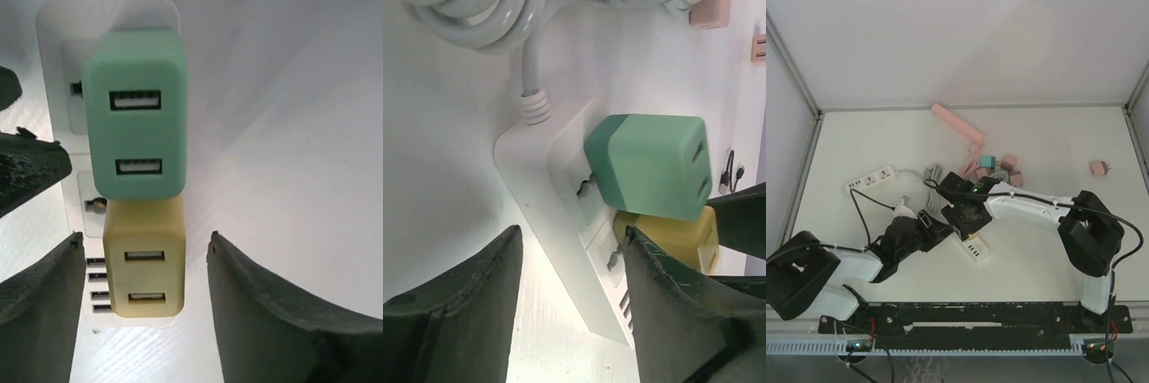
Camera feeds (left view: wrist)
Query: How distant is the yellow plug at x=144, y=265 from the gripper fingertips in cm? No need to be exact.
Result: 3 cm
